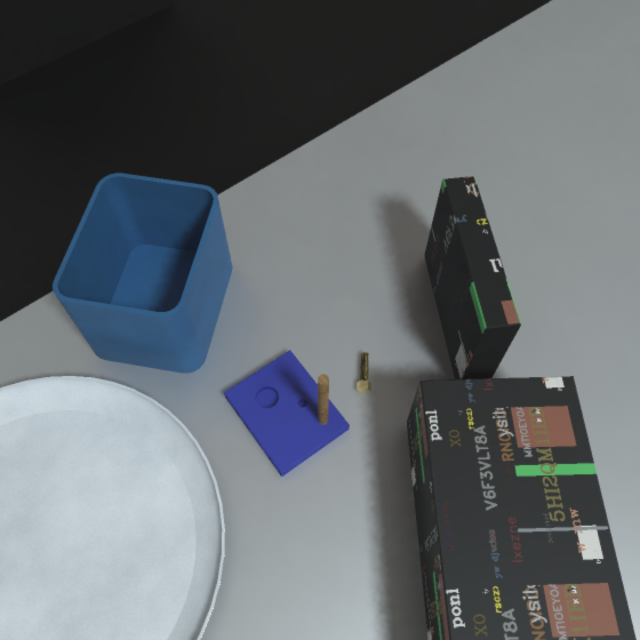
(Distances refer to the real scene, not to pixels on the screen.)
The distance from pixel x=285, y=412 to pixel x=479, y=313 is 127 millimeters.
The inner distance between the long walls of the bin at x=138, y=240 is 69 millimeters.
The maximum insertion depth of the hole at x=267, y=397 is 5 millimeters.
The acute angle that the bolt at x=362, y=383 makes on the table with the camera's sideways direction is 86 degrees.
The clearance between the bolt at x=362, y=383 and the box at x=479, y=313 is 50 millimeters.
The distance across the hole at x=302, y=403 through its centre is 6 millimeters.
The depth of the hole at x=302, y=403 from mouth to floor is 4 millimeters.
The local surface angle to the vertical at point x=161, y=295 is 90 degrees.
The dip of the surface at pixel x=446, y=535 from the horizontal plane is 0 degrees.
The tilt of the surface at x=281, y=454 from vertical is 90 degrees.
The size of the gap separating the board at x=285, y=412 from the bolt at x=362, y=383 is 18 millimeters.
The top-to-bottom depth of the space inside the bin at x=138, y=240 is 69 millimeters.
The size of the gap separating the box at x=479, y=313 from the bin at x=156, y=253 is 132 millimeters.
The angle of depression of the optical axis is 61 degrees.
